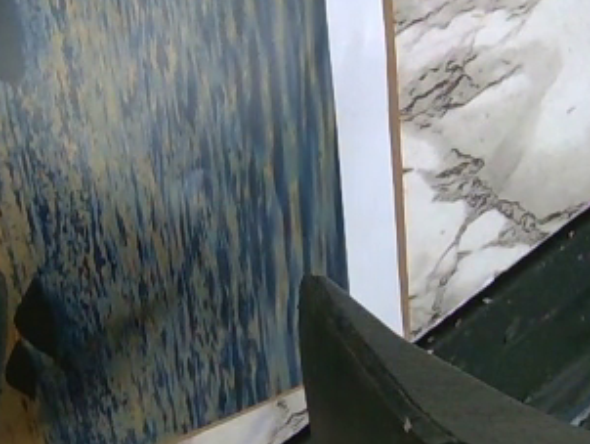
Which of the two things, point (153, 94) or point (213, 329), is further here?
point (213, 329)

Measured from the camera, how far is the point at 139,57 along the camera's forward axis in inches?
5.91

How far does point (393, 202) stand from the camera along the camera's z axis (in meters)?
0.20

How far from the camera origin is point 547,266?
244 mm

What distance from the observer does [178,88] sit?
15.7 centimetres

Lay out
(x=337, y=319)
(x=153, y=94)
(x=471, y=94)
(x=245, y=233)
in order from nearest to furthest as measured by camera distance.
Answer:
1. (x=337, y=319)
2. (x=153, y=94)
3. (x=245, y=233)
4. (x=471, y=94)

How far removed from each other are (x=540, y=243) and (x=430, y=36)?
3.14 inches

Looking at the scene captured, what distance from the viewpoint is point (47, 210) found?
148 mm

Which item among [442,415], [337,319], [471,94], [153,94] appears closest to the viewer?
[442,415]

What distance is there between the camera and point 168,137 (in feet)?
0.52

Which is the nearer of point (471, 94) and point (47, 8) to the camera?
point (47, 8)

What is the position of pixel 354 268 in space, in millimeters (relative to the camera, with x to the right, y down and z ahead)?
(14, 12, 197)

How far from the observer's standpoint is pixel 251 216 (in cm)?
17.5

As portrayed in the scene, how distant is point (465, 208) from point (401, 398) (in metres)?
0.13

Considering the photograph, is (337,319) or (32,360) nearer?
(337,319)

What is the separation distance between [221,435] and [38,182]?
0.08 meters

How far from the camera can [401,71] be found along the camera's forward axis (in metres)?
0.19

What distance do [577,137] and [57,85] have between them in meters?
0.16

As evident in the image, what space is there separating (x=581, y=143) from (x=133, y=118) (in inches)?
5.67

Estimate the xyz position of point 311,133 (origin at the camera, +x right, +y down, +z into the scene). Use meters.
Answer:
(0.003, -0.020, 0.179)

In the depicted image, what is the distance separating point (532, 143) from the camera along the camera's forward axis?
0.23 metres

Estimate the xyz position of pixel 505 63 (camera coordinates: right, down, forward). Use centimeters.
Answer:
(5.5, -4.2, 21.1)

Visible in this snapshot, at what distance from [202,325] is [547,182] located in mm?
116
